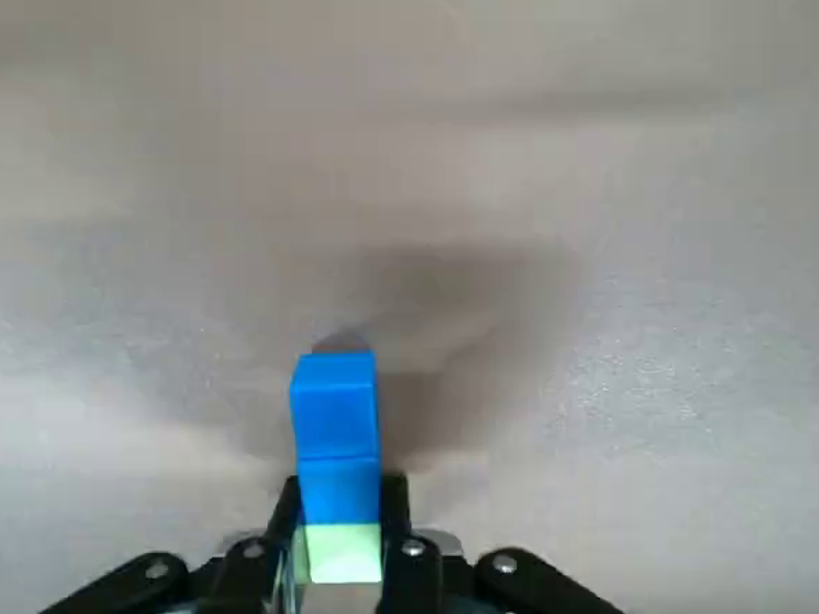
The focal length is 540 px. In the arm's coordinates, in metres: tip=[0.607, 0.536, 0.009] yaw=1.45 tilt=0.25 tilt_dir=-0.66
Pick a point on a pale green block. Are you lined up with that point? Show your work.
Pale green block: at (345, 552)
Going straight down, the gripper lands at: (350, 499)
Offset right in the image ≈ 0.003 m
Offset up in the image ≈ 0.003 m
Image right, in the arm's axes = (cos(yaw), sin(yaw)) = (cos(1.45), sin(1.45)) = (0.121, 0.993)
Image up, in the arm's axes = (-sin(yaw), cos(yaw)) = (-0.993, 0.121)
Move = offset right × image right + offset up × image up = 0.003 × (0.121, 0.993) + 0.003 × (-0.993, 0.121) = (-0.003, 0.003) m
Target = tip + move = (0.607, 0.536) + (-0.003, 0.003) = (0.604, 0.539) m
Distance to move = √((-0.003)² + 0.003²) = 0.004 m
Lined up (within 0.02 m)? 0.004 < 0.02, so yes
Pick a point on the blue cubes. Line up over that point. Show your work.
Blue cubes: at (337, 422)
Going straight down, the gripper lands at: (350, 499)
Offset right in the image ≈ 0.001 m
Offset up in the image ≈ 0.038 m
Image right, in the arm's axes = (cos(yaw), sin(yaw)) = (cos(1.45), sin(1.45)) = (0.121, 0.993)
Image up, in the arm's axes = (-sin(yaw), cos(yaw)) = (-0.993, 0.121)
Move = offset right × image right + offset up × image up = 0.001 × (0.121, 0.993) + 0.038 × (-0.993, 0.121) = (-0.038, 0.006) m
Target = tip + move = (0.607, 0.536) + (-0.038, 0.006) = (0.569, 0.542) m
Distance to move = √((-0.038)² + 0.006²) = 0.038 m
Lined up before the move (within 0.02 m)? 0.038 ≥ 0.02, so no
